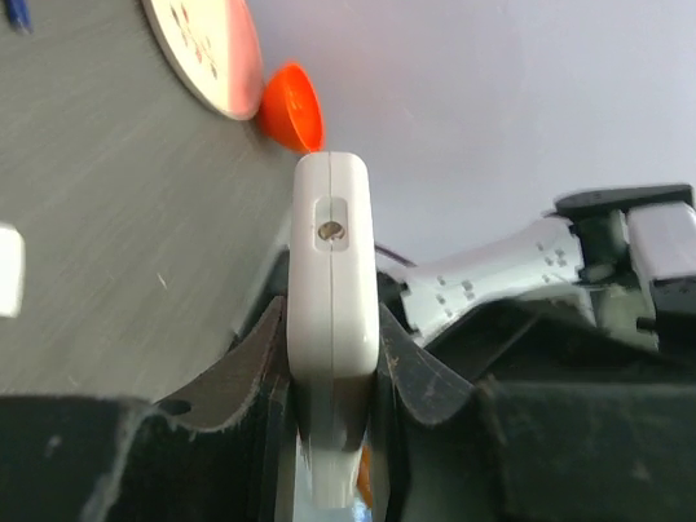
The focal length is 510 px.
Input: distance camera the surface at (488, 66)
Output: 64.9 cm
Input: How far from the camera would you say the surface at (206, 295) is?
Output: 45.3 cm
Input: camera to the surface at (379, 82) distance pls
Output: 68.2 cm
